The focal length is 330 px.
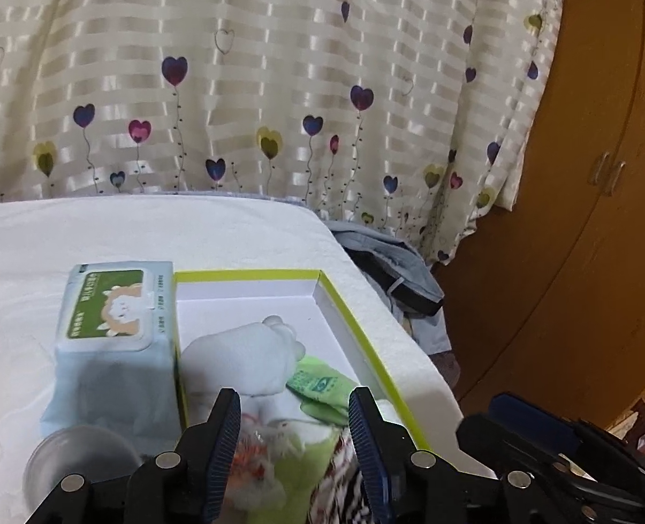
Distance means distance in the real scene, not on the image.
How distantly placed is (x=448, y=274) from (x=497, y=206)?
0.29 meters

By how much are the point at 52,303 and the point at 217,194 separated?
0.35 meters

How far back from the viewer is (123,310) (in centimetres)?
18.2

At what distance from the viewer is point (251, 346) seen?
0.703ft

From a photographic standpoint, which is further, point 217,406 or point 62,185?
point 62,185

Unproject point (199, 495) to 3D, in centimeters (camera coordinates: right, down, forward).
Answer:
(-2.8, 5.3, 5.8)

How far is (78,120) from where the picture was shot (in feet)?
1.48

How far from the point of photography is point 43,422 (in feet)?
0.41

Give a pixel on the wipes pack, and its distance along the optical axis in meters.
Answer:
(116, 340), 0.160 meters

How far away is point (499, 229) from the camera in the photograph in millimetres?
903

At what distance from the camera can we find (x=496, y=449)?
104mm

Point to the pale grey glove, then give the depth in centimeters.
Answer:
[248,356], 21.0 centimeters

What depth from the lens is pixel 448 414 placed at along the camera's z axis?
0.885ft

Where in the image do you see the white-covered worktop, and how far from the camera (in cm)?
(133,233), 37.1 cm

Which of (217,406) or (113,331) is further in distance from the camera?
(113,331)

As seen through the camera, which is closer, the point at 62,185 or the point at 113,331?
the point at 113,331

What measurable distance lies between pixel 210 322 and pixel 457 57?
0.85m

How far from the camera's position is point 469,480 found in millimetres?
66

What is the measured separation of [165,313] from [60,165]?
1.742ft

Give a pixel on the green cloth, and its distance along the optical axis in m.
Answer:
[317, 388], 0.220 m

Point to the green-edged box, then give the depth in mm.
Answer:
(349,318), 299 mm

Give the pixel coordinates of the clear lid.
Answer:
(82,457)

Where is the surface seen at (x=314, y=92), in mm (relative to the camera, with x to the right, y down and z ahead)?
(-10, -362, 638)
